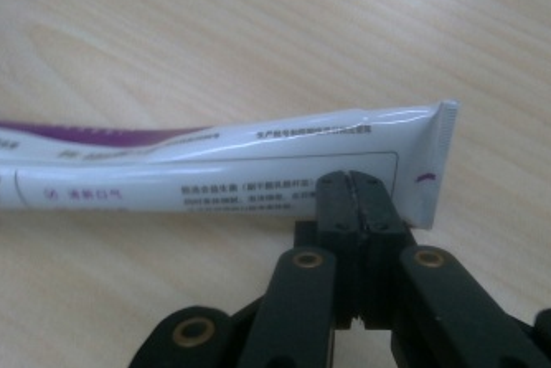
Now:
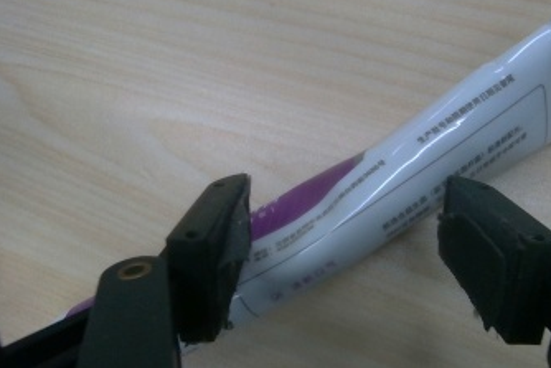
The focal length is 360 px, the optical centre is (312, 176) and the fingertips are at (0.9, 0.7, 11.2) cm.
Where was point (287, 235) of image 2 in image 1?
[104, 152]
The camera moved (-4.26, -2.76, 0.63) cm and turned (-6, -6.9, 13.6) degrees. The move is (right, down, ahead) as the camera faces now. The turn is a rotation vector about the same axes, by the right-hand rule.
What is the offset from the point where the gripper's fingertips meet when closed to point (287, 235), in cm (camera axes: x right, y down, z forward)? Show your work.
Same point in image 1: (104, 152)
Lens distortion: small
Corrected for the turn = (104, 152) rotated by (6, 6.9, -13.6) degrees = (153, 159)
Disparity in x = 153 - 287 = -134 px
Pixels from centre = 153 - 312 = -159 px
Depth = (focal length × move right - pixels from centre × move ahead) / disparity = (360 × (-4.26) - (-159) × 0.63) / (-134) = (-1533.6 - (-100.17)) / (-134) = -1433.43 / (-134) = 10.7 cm
Right of the camera = (x - centre x) × depth / focal length = (287 - 312) × 10.7 / 360 = -0.7 cm
Down from the camera = (y - centre y) × depth / focal length = (235 - 176) × 10.7 / 360 = 1.8 cm
Offset = (right, down, depth) - fingertips = (-0.7, 1.8, 10.7) - (0.9, 0.7, 11.2) = (-1.6, 1.1, -0.5) cm
Would closing now pinch that exact spot? yes
